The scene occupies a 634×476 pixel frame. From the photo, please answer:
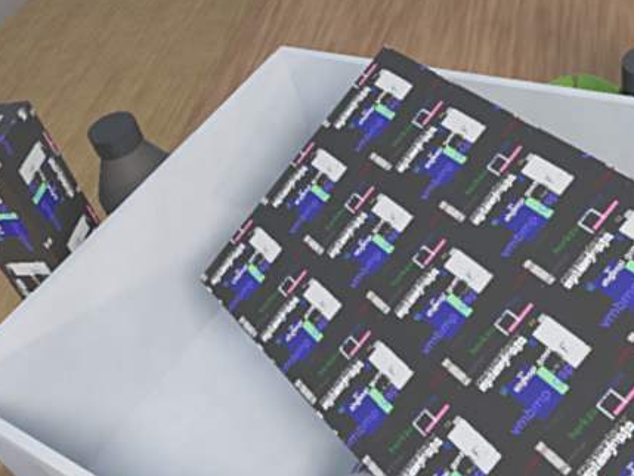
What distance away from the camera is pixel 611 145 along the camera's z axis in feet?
1.442

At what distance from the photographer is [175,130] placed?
2.290 m

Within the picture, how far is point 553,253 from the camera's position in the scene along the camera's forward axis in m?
0.316

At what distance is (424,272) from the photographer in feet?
1.134

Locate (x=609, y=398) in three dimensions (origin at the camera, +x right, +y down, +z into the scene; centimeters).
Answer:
(10.2, 5.6, 28.2)

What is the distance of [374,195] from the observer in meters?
0.378

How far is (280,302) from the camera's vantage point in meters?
0.384

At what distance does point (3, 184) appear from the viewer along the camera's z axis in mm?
401

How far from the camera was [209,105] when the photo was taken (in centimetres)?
73.9

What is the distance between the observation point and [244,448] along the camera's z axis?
0.464 metres
